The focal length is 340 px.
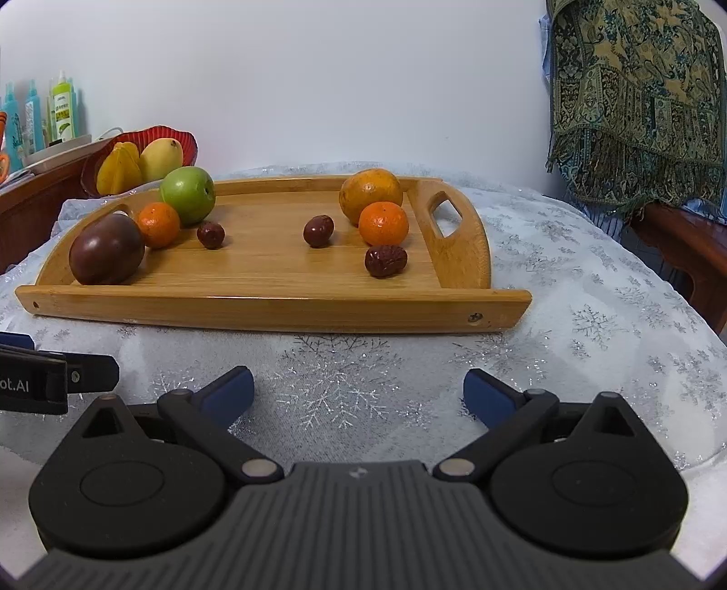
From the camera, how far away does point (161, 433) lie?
0.075 metres

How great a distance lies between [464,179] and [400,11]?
1.244 ft

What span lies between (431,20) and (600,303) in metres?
0.610

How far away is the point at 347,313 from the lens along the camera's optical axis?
17.2 centimetres

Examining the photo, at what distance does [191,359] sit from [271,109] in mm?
605

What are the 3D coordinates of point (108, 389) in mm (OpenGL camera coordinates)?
(-126, -50, -129)

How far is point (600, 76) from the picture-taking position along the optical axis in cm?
40.8

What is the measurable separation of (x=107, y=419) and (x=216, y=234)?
0.201m

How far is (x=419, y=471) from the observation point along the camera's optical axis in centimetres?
5.5

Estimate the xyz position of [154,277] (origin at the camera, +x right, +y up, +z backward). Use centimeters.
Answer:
(-15.3, 1.0, -21.9)

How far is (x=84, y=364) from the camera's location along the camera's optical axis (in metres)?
0.114

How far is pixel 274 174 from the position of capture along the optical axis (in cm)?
57.0

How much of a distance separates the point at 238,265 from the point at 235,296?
0.071m

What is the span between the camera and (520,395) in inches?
3.65

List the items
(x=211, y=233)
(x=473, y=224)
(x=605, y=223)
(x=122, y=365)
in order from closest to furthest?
(x=122, y=365) < (x=473, y=224) < (x=211, y=233) < (x=605, y=223)

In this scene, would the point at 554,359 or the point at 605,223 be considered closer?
the point at 554,359

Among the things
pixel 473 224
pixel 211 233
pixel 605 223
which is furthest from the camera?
pixel 605 223

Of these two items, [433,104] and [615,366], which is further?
[433,104]

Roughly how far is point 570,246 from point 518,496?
13.00 inches

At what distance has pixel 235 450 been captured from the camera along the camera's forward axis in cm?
6.1

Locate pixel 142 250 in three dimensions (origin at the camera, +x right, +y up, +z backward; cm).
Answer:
(-16.6, 3.0, -21.8)

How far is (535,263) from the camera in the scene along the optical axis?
259 millimetres

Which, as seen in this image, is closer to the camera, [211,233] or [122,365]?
[122,365]
